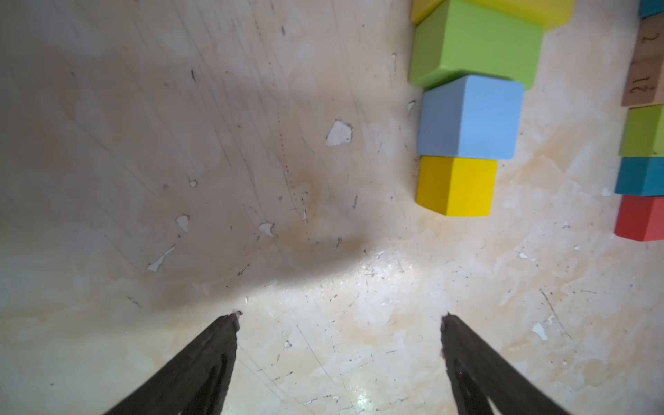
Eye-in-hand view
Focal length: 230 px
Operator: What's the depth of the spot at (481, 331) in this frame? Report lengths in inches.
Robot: 6.3 inches.
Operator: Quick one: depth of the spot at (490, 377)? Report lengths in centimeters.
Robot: 6.5 centimeters.
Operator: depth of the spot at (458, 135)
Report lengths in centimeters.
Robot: 9.4 centimeters.
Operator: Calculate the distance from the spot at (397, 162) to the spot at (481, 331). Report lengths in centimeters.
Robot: 12.9 centimeters.
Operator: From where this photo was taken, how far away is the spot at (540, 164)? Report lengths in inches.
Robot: 5.7 inches.
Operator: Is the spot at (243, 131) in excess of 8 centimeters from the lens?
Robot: Yes.
